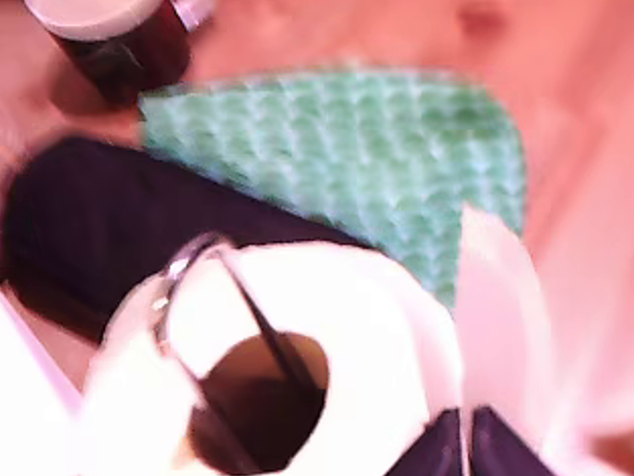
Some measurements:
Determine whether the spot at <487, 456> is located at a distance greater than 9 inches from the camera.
no

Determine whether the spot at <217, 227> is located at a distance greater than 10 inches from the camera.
yes

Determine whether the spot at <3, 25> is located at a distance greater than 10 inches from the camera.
yes

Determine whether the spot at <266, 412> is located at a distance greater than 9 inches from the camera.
yes

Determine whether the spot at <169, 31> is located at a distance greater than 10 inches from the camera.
yes

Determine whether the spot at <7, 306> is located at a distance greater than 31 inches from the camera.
no

